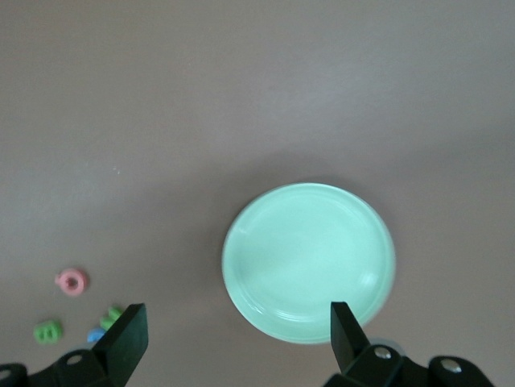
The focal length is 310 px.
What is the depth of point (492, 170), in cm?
36.0
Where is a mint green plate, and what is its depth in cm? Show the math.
Location: (308, 246)
Endpoints: (231, 297), (384, 226)
Size in pixels = √((384 - 231)² + (297 - 226)²) = 169 px
Real size ≈ 19.7 cm
Depth = focal length × real size / size in pixels = 310 × 19.7 / 169 = 36.1 cm
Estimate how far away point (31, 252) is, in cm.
40.3
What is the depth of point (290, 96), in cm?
35.6
